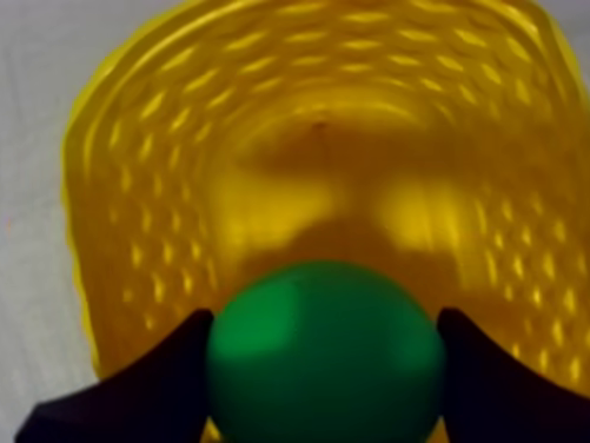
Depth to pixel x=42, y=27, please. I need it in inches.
10.1
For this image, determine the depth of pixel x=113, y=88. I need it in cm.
14.8
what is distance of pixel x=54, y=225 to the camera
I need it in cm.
24.5
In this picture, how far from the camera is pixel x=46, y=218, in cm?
24.6
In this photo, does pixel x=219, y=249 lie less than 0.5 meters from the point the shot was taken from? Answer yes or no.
Yes.
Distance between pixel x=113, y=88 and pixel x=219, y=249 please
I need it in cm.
10.8
